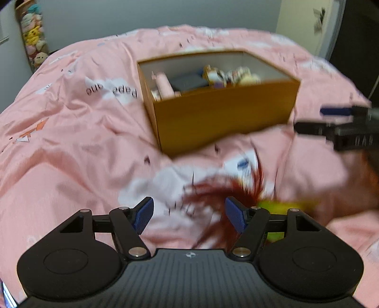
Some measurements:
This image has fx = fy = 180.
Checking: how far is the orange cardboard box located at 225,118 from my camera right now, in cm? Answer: approximately 28.0 cm
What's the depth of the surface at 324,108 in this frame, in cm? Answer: approximately 20.6 cm
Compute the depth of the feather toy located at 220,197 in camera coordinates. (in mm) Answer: approximately 198 mm
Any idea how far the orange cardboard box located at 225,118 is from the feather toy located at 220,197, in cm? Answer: approximately 13.9 cm
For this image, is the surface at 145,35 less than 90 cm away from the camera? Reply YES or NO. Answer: YES
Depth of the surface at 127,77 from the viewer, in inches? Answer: approximately 16.2 in
